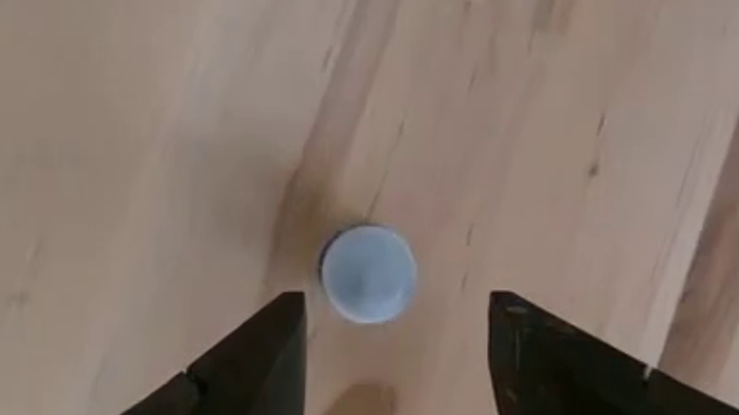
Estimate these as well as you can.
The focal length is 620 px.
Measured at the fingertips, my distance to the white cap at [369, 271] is 2.0 cm.
